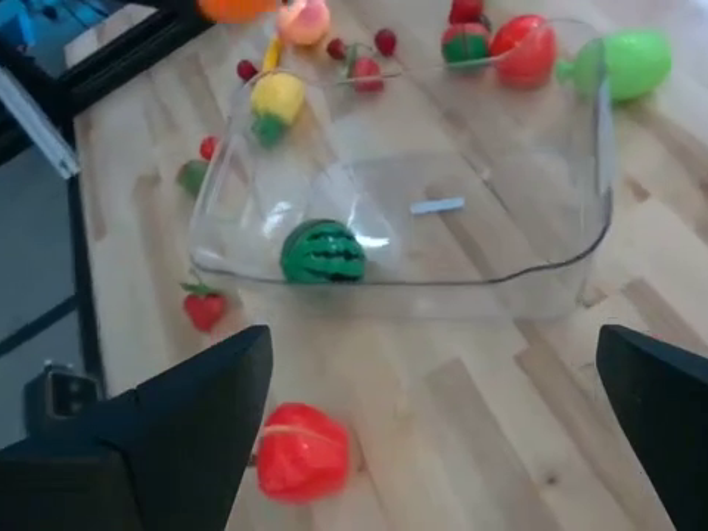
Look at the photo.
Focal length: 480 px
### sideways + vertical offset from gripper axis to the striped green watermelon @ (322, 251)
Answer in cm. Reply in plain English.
The alignment correction needed for the striped green watermelon @ (322, 251) in the gripper frame is 6.7 centimeters left and 5.3 centimeters down.

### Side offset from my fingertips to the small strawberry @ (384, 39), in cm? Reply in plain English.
Taken left-right from the claw, the small strawberry @ (384, 39) is located 3.0 centimeters left.

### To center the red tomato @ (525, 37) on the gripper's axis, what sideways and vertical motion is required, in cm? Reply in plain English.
In the gripper's own frame, pointing the fingers straight at the red tomato @ (525, 37) calls for a shift of 8.7 centimeters right and 9.1 centimeters up.

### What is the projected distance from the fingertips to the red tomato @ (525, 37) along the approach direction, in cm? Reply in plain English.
The red tomato @ (525, 37) lies ahead of the gripper tips, along the gripper axis, by 32.6 centimeters.

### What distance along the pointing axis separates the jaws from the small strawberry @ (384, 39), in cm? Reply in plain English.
Along the gripper's pointing direction, the small strawberry @ (384, 39) lies ahead of the fingertips by 42.0 centimeters.

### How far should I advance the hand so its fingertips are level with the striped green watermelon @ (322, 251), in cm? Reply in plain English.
The forward distance from the fingertips along the gripper's axis to the striped green watermelon @ (322, 251) is 21.9 centimeters.

